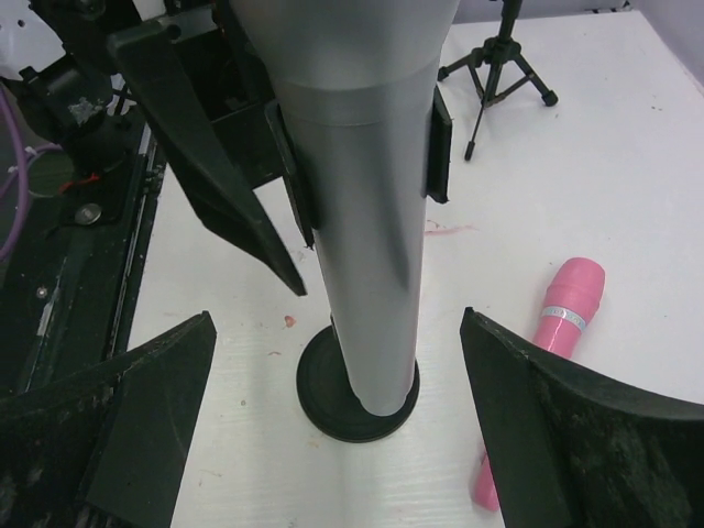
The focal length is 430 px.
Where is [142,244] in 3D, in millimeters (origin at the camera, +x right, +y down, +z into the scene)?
(-238, -24, 482)

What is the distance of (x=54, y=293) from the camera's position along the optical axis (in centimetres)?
44.6

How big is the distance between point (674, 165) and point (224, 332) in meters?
0.545

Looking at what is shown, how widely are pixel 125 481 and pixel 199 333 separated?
5.0cm

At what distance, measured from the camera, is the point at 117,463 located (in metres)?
0.088

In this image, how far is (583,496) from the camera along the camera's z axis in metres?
0.072

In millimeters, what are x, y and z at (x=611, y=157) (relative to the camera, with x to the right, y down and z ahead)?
(309, -131, 516)

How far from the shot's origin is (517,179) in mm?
503

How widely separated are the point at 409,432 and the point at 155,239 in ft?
1.113

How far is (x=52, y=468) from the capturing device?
0.229 feet

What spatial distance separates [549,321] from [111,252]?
455 millimetres

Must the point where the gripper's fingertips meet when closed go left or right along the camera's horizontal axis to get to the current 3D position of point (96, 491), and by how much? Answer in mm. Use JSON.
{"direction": "left", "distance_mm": 43}

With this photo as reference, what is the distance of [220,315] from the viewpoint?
429mm

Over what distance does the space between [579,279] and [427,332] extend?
145 millimetres

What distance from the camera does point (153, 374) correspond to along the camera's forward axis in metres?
0.104

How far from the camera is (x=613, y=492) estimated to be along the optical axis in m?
0.064

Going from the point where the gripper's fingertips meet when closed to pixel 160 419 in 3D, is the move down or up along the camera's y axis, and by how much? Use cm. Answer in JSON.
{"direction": "down", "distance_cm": 1.9}

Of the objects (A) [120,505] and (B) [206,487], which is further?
(B) [206,487]

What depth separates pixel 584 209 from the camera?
478 mm

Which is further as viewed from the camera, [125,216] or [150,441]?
[125,216]

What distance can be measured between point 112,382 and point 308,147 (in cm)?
7.6

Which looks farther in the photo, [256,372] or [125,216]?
[125,216]

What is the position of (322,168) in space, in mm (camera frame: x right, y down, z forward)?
(-9, -28, 125)

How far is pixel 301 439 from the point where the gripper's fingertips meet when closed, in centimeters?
25.5

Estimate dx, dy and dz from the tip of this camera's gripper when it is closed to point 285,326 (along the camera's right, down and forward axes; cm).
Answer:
(-6.2, 3.8, 27.2)

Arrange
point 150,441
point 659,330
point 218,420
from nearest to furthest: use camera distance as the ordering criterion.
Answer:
point 150,441, point 218,420, point 659,330

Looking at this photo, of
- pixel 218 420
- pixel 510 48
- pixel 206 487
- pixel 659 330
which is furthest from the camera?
pixel 510 48
